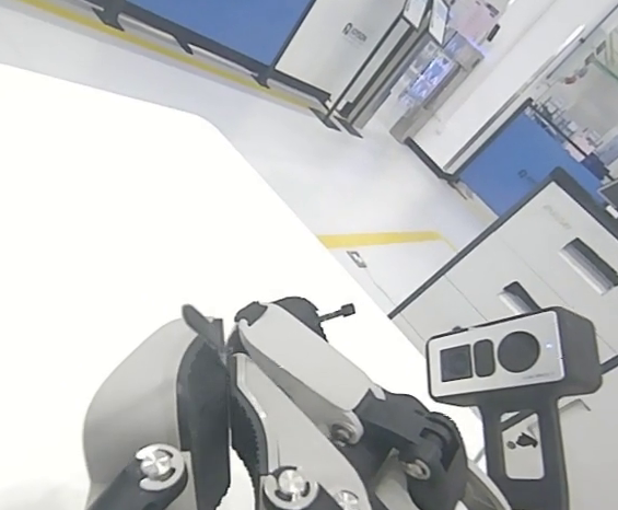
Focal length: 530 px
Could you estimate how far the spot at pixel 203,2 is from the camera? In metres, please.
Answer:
Estimated at 2.57 meters.
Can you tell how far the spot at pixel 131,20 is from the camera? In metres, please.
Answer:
Maybe 2.39 meters.
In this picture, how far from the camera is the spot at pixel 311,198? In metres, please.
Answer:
Approximately 2.29 meters.
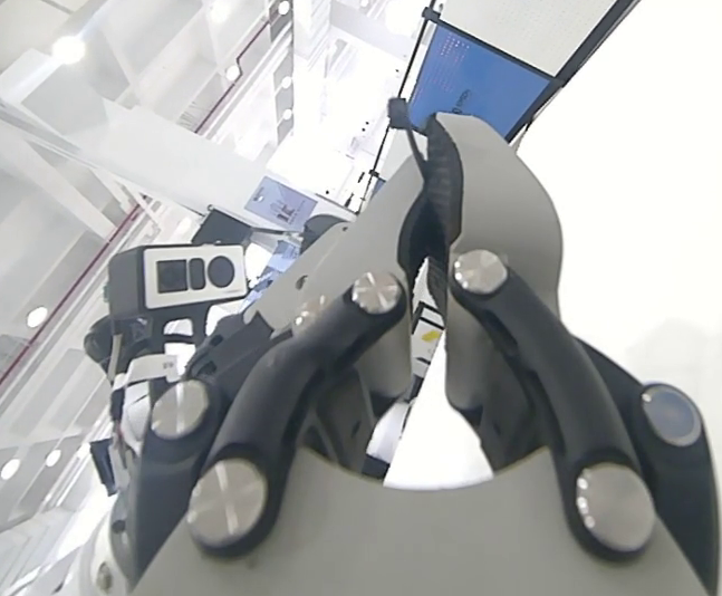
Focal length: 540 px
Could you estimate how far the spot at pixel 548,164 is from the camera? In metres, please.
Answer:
Estimated at 0.51 meters.
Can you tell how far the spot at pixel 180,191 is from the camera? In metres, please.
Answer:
Maybe 5.10 meters.
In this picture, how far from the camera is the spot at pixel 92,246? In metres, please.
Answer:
Approximately 7.90 meters.
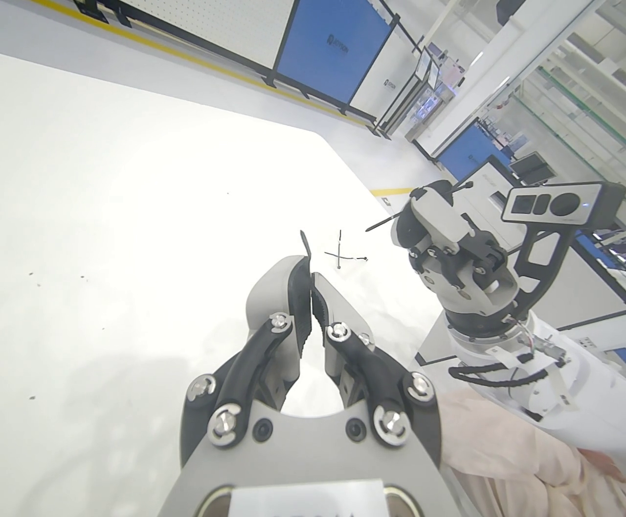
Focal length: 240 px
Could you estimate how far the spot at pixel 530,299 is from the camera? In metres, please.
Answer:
Estimated at 0.20 meters.
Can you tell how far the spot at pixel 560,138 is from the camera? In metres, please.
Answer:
Maybe 3.03 meters.
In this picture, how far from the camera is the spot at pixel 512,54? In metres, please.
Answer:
Approximately 2.29 meters.
